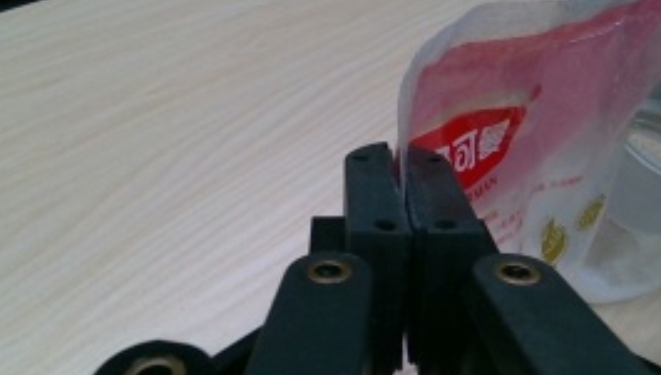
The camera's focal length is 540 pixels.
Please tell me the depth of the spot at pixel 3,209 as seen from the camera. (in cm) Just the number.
31.0
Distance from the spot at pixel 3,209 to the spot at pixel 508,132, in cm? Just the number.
29.4
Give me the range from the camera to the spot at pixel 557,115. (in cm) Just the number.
12.6
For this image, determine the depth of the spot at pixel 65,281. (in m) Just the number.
0.281
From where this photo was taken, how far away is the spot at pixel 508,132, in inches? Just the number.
4.8
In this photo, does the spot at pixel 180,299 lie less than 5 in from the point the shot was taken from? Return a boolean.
false
